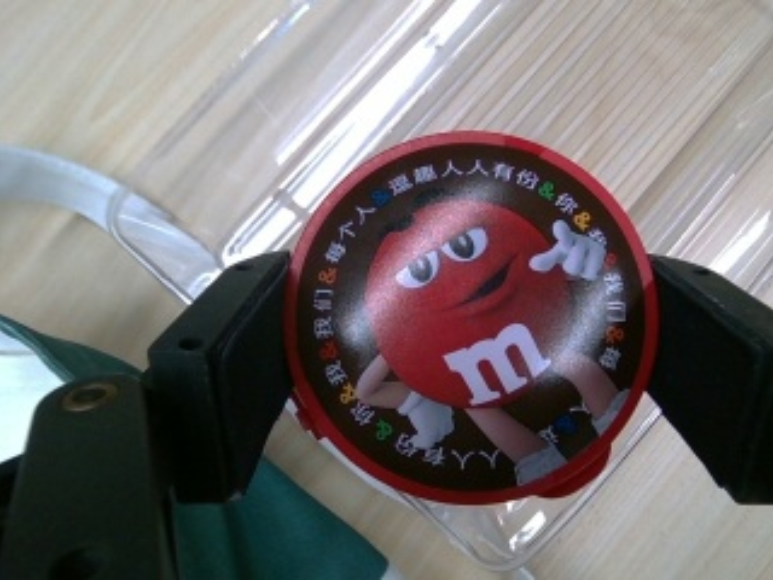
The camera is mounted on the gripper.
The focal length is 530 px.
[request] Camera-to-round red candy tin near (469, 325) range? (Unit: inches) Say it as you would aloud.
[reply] three inches
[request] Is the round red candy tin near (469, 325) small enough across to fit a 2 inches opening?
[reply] no
